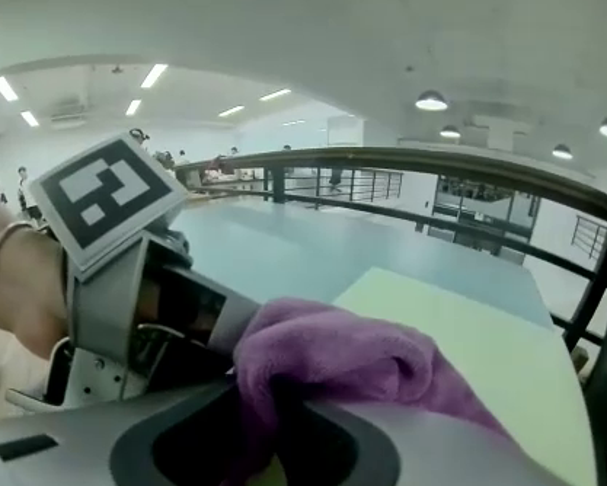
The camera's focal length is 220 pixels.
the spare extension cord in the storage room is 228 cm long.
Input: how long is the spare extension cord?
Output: the spare extension cord is 228 cm long.
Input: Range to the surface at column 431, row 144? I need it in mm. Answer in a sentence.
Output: The range from the camera to the surface at column 431, row 144 is 5750 millimeters.
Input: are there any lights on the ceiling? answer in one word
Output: yes
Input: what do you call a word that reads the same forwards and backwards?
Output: a word like that is called a palindrome.
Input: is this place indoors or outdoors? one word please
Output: indoors
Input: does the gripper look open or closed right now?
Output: it looks closed on some soft fabric.
